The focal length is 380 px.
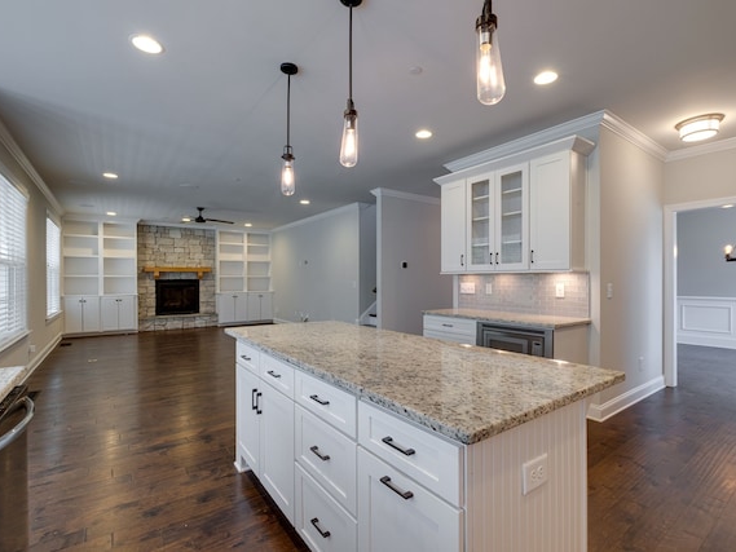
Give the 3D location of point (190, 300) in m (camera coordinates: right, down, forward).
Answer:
(-4.48, 0.62, 9.69)

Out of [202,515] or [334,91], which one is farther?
[334,91]

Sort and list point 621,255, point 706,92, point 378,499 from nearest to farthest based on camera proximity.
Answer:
1. point 378,499
2. point 706,92
3. point 621,255

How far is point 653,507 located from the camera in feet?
6.59

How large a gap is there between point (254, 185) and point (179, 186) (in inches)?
45.7

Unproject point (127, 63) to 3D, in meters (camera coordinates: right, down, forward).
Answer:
(-1.55, -1.37, 2.48)

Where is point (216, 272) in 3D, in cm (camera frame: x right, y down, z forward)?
(-391, -10, 989)

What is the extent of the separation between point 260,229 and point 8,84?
7.71 meters

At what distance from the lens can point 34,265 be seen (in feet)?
17.5

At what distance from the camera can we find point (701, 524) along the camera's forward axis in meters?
1.87

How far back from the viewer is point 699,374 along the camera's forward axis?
465 centimetres

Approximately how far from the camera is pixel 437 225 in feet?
21.3

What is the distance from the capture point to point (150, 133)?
12.1 ft

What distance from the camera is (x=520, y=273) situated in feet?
12.4

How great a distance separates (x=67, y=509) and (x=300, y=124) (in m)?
3.14

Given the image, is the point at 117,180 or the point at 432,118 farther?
the point at 117,180

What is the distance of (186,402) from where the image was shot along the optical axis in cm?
377

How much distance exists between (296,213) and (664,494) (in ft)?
24.1

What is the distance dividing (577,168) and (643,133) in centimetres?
97

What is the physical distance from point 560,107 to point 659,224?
6.66 ft

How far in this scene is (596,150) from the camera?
3239mm

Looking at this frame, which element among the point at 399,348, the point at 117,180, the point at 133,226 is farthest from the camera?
the point at 133,226

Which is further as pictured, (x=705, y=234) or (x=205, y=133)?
(x=705, y=234)
